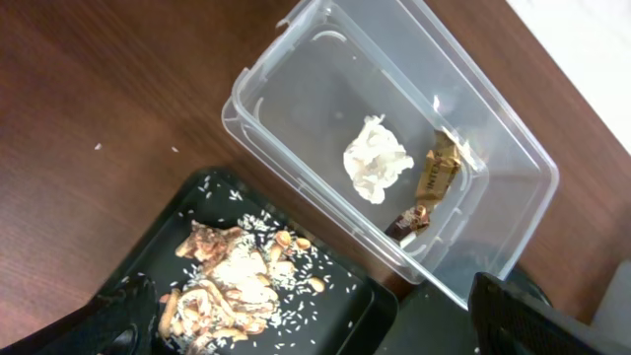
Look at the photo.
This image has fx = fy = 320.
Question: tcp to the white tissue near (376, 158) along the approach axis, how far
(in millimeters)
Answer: 250 millimeters

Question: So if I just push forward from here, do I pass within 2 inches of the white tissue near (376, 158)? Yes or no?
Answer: no

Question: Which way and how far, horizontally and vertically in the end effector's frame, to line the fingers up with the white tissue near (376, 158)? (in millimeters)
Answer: 65 millimeters to the right, 61 millimeters down

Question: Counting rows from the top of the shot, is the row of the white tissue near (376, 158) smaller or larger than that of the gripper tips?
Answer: smaller

